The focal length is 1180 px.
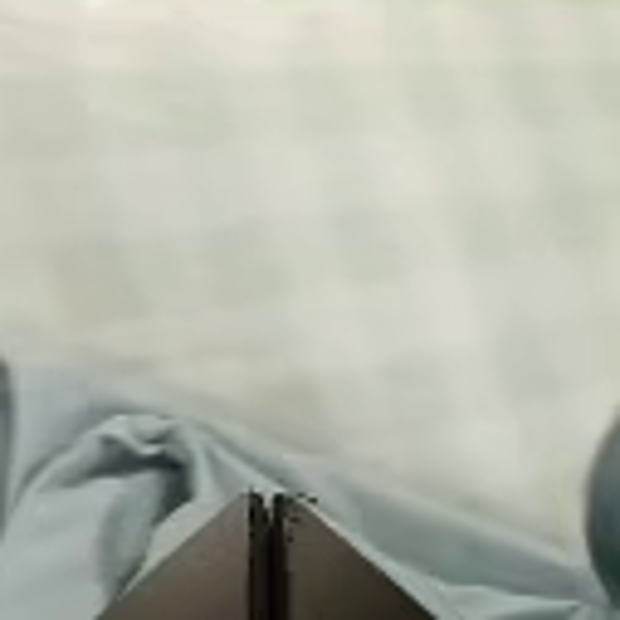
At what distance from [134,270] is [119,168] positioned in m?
0.049

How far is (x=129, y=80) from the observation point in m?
0.545

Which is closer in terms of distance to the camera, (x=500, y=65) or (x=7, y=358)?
(x=7, y=358)

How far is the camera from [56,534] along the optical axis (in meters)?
0.460

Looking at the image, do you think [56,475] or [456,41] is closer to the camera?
[56,475]

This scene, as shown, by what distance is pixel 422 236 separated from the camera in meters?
0.616

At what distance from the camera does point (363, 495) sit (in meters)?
0.546

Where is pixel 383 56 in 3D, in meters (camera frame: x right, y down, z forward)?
(0.039, -0.137, 0.640)

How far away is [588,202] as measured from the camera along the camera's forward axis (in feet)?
2.283

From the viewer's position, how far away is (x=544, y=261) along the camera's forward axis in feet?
2.164

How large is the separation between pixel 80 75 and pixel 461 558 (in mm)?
289

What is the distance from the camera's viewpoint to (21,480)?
46.1 cm

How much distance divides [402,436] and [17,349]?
7.64 inches

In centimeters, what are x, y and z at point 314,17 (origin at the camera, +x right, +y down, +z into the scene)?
(0.2, -15.4, 62.1)

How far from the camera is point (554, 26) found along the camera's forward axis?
0.727 meters

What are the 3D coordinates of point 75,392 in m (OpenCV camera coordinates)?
(-0.097, 0.034, 0.484)

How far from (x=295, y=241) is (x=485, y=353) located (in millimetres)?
122

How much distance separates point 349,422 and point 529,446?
11.4 cm

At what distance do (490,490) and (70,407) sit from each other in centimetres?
22.3

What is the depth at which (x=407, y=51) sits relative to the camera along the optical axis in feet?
2.137
